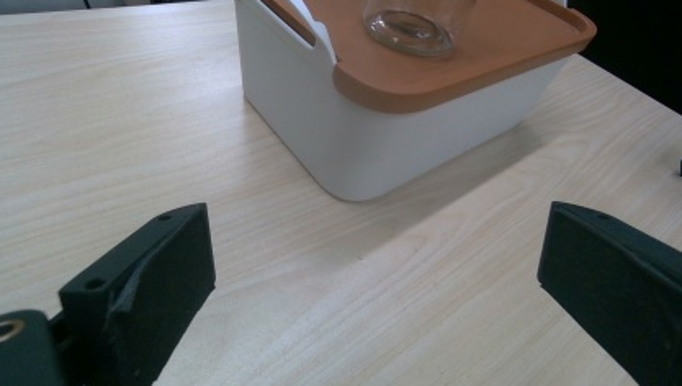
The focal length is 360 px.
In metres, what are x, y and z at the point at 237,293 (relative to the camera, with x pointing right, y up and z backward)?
(-0.056, -0.055, -0.193)

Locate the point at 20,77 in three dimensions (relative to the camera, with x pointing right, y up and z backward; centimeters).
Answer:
(-24.4, 8.8, -26.9)

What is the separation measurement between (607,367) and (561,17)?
0.272 meters

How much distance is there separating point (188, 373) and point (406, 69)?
7.58 inches

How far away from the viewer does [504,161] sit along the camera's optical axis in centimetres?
31.2

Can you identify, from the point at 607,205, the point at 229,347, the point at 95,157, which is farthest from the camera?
the point at 607,205

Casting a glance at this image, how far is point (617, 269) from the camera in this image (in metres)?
0.070

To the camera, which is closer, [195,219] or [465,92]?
[195,219]

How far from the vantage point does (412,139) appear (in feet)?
0.721

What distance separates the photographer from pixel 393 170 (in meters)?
0.235

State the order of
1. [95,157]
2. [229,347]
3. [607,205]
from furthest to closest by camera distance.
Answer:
[607,205] → [95,157] → [229,347]

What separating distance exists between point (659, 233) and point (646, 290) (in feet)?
0.994

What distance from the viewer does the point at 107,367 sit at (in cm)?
5.8

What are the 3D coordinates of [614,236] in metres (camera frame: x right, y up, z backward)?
(0.056, -0.009, -0.073)

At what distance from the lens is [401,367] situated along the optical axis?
0.604 feet

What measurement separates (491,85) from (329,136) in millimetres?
116

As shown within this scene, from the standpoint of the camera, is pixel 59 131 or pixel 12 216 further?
pixel 59 131

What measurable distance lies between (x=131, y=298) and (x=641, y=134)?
49.7cm

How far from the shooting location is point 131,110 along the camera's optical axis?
0.879 feet

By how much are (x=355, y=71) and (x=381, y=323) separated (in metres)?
0.135

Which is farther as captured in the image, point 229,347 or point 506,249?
point 506,249

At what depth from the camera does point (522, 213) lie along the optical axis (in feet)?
0.896

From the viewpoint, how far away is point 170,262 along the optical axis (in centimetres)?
7.4
